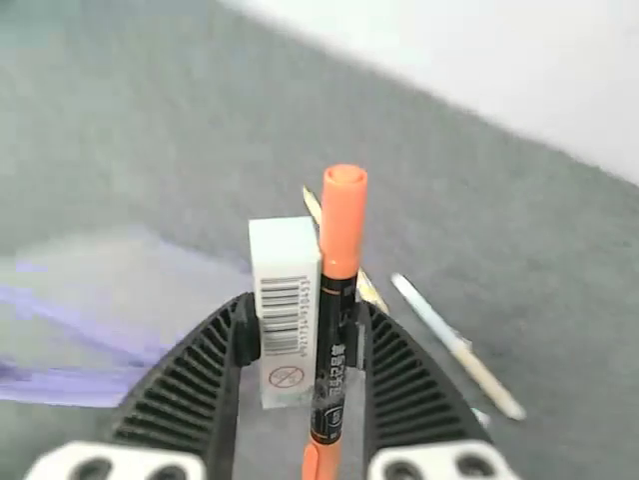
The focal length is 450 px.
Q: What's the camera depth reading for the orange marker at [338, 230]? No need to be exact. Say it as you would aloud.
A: four inches
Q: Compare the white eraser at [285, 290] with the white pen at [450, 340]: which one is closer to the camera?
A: the white eraser
